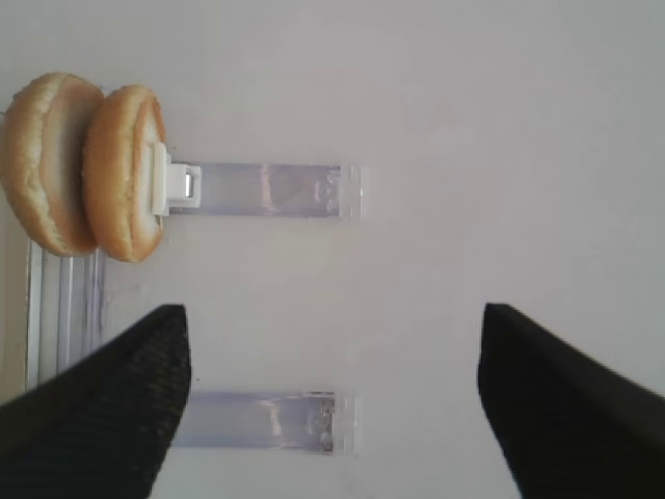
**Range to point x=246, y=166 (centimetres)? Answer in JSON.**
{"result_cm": 32.5}

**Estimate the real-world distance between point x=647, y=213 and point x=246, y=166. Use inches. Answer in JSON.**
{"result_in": 10.2}

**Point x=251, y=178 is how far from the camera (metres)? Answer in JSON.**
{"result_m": 0.325}

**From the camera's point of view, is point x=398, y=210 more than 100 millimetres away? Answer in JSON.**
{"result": true}

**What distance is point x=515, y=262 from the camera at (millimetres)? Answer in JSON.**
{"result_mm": 329}

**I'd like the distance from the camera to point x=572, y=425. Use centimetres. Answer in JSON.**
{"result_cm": 8.0}

